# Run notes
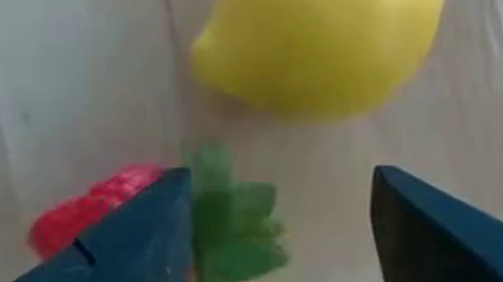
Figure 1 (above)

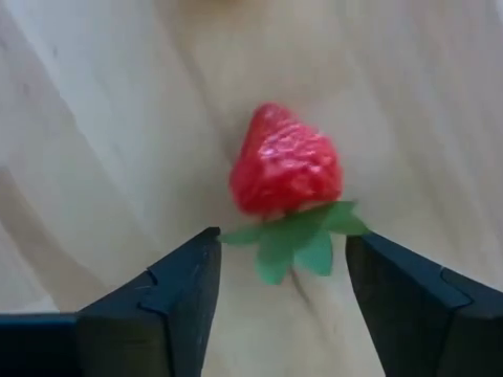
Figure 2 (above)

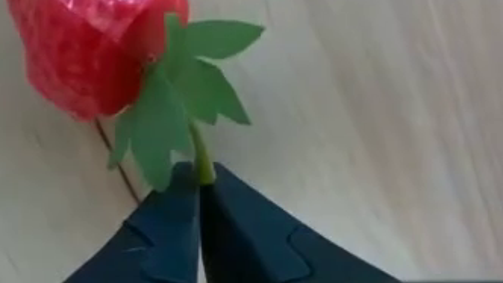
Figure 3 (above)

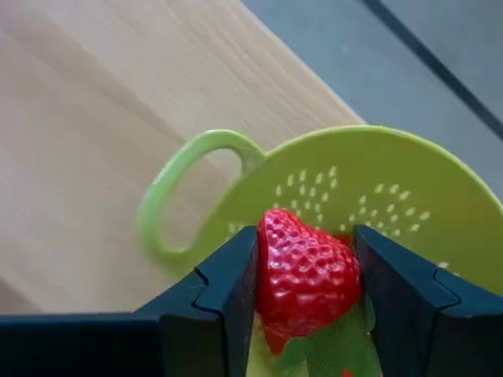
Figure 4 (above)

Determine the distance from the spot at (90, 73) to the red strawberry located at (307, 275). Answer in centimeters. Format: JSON {"value_cm": 16.4}
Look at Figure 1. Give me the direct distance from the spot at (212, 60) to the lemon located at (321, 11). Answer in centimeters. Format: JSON {"value_cm": 2.4}
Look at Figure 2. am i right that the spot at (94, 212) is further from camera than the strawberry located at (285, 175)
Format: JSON {"value": true}
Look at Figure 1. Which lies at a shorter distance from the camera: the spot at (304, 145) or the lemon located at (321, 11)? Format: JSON {"value": "lemon located at (321, 11)"}
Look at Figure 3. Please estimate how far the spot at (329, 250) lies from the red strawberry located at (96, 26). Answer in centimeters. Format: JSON {"value_cm": 5.1}
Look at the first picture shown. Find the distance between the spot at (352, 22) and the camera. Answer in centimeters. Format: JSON {"value_cm": 11.1}
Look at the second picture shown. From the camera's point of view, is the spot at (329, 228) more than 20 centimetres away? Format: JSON {"value": false}
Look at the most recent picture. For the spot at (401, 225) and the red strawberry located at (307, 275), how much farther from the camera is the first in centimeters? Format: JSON {"value_cm": 8.7}
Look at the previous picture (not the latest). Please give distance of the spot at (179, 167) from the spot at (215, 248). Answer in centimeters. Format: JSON {"value_cm": 2.1}
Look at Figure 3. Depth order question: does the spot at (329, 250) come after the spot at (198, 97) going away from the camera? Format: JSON {"value": false}
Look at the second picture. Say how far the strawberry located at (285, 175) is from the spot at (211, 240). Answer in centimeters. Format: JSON {"value_cm": 2.7}
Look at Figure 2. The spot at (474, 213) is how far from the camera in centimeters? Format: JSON {"value_cm": 11.1}
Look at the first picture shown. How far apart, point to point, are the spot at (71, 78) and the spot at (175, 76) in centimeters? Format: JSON {"value_cm": 2.4}
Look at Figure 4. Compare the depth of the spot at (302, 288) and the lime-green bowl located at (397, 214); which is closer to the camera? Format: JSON {"value": "spot at (302, 288)"}
